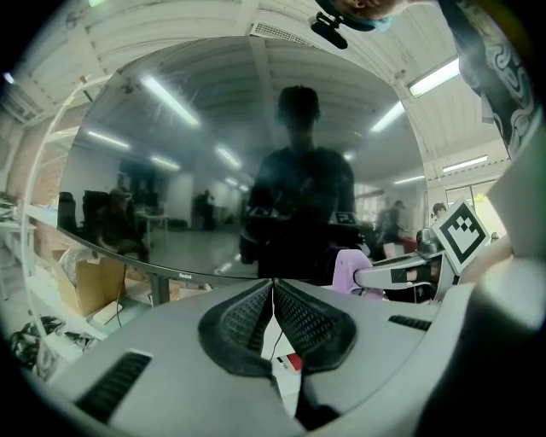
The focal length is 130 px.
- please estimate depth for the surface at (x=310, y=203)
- Approximately 7.7 in.
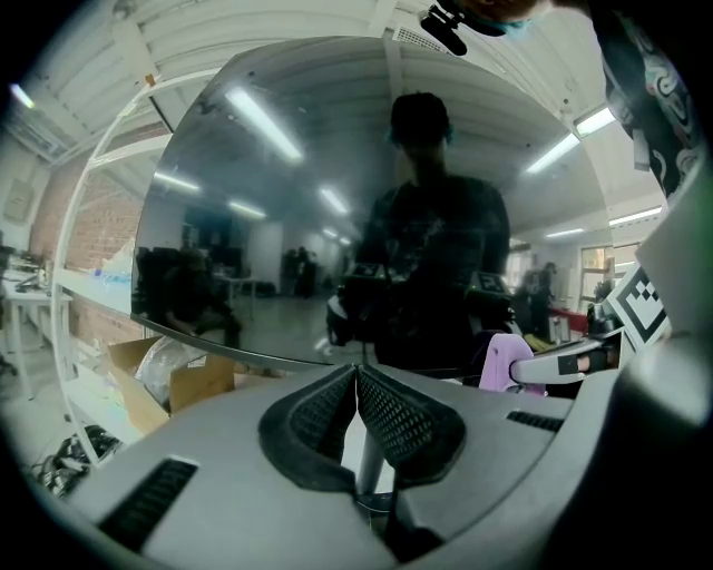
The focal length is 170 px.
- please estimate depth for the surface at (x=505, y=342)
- Approximately 5.7 in.
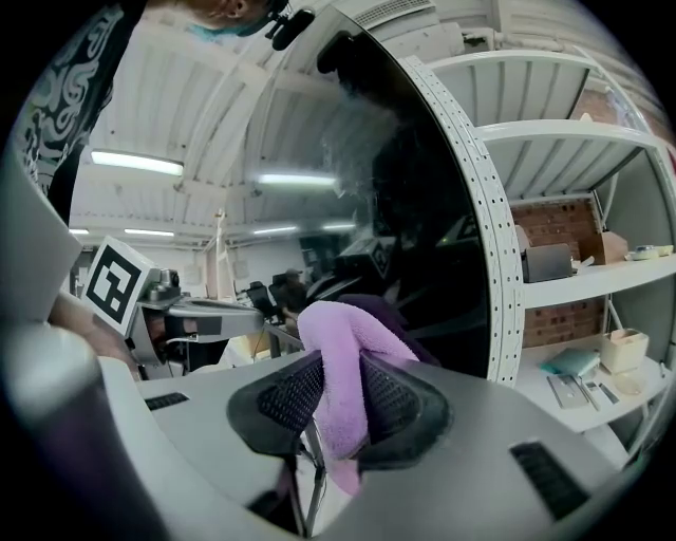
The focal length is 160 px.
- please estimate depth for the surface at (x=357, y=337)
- Approximately 3.9 in.
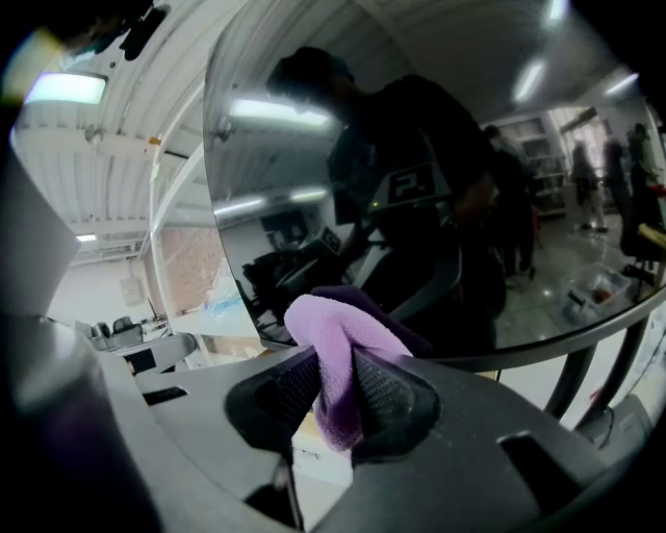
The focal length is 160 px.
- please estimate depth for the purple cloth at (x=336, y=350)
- Approximately 3.6 in.
